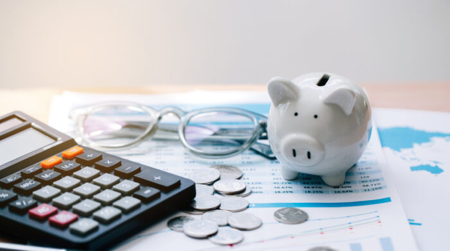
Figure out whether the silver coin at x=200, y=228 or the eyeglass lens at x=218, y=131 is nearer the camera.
the silver coin
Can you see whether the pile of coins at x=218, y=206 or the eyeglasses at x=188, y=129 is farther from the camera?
the eyeglasses
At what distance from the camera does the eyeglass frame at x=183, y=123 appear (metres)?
around 0.570 metres
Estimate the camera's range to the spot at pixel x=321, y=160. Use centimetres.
around 46.2 centimetres
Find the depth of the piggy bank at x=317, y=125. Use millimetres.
around 454 millimetres
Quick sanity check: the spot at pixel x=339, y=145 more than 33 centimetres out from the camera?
yes
